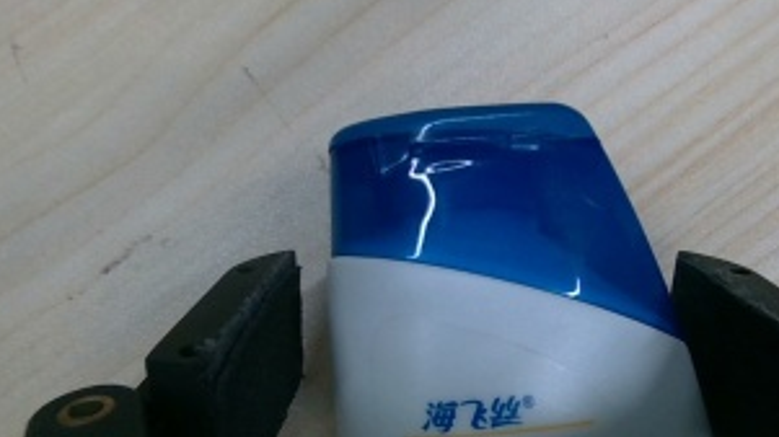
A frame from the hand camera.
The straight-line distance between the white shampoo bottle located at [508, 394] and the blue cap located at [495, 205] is 2.6 cm.
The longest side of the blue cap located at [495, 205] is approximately 4.5 cm.
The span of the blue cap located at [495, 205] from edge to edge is 2.7 cm.
